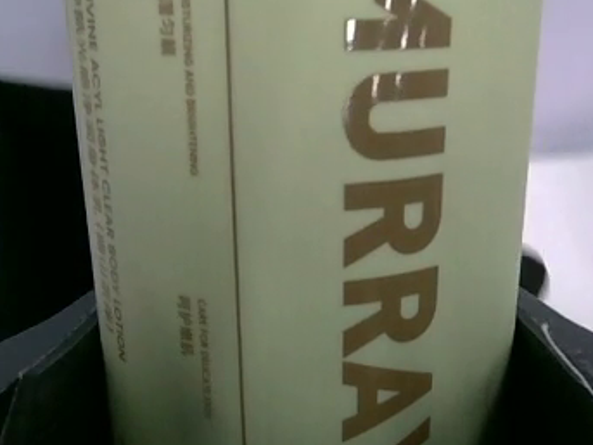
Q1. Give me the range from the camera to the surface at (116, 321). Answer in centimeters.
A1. 9.7cm

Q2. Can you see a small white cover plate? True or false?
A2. false

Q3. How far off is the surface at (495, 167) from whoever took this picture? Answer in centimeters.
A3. 8.7cm

